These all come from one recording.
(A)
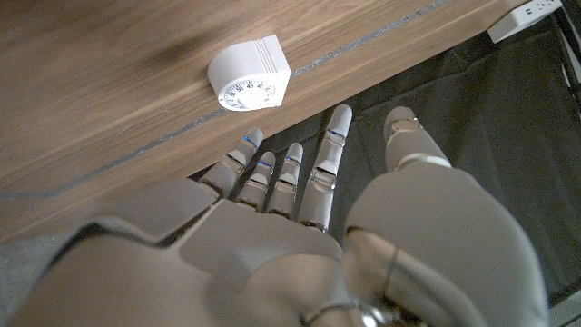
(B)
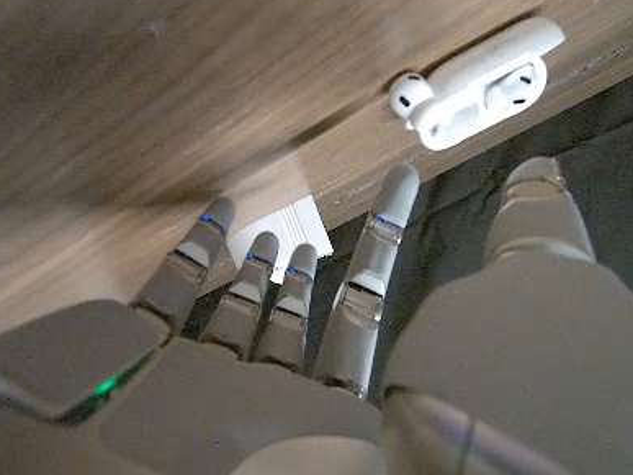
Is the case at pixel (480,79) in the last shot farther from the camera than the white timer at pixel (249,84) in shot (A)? no
